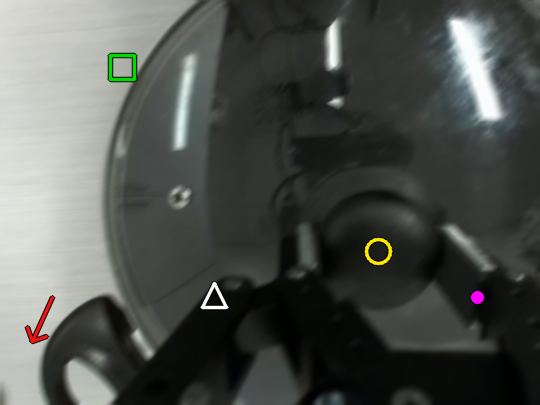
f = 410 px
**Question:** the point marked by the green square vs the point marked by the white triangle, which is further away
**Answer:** The point marked by the green square is the farther one.

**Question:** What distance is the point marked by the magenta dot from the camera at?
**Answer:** Estimated at 0.127 meters.

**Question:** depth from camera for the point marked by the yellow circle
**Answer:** 0.151 meters.

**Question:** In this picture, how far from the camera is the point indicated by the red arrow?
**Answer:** That's 0.369 meters.

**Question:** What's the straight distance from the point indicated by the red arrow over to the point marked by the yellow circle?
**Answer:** It's about 0.342 meters.

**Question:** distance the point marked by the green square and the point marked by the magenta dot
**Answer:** Just about 0.294 meters.

